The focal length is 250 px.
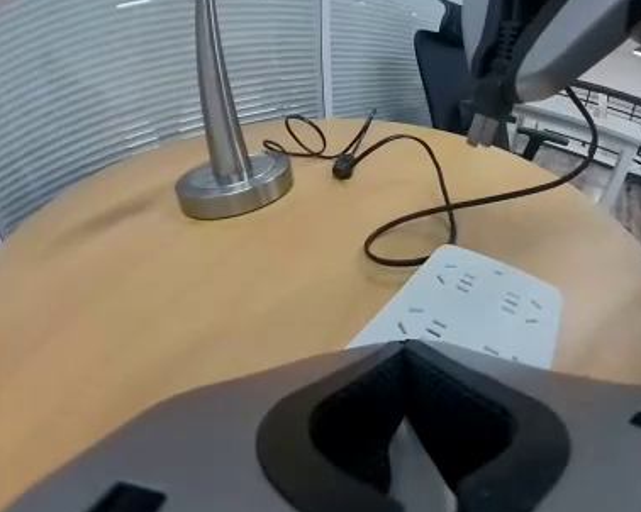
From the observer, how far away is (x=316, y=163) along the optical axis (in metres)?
0.382

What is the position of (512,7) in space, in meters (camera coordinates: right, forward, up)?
(0.070, 0.053, 0.101)

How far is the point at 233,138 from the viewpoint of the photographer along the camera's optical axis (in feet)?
0.926

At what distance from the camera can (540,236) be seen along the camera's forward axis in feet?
0.593

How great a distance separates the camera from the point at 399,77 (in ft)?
2.868

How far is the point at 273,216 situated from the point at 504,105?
228 millimetres

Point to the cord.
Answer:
(448, 205)

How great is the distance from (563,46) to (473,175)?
0.979 ft

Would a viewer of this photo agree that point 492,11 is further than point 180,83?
No

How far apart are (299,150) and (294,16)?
0.533m

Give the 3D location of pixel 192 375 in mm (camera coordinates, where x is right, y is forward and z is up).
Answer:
(-74, 143, -67)

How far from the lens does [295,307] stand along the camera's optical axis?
170mm

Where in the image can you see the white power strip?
(480, 306)

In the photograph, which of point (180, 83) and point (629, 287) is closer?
point (629, 287)

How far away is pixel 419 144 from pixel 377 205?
25.4 cm

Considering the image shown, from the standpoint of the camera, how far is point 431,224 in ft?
0.724

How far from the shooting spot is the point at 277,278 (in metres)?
0.193

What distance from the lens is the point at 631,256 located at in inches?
5.12

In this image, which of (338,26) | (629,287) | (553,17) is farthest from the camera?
(338,26)
